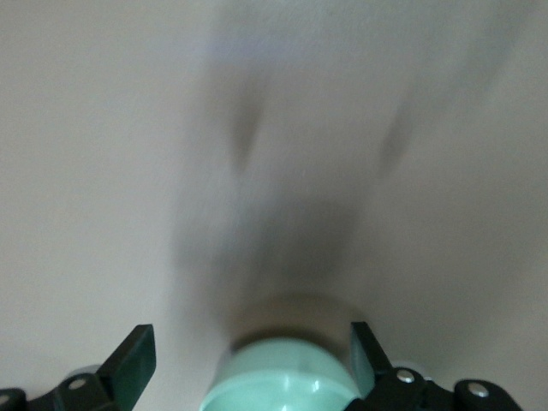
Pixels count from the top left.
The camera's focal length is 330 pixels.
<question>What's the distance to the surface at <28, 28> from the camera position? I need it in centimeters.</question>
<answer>Approx. 19 cm.</answer>
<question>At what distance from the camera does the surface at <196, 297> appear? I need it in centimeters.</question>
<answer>Approx. 27 cm.</answer>
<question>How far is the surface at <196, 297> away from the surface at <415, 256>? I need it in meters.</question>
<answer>Approx. 0.18 m.</answer>
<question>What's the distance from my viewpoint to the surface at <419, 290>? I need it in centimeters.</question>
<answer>Approx. 26 cm.</answer>
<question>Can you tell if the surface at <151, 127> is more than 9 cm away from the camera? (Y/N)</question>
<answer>Y.</answer>
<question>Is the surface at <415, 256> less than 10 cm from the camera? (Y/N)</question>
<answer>N.</answer>
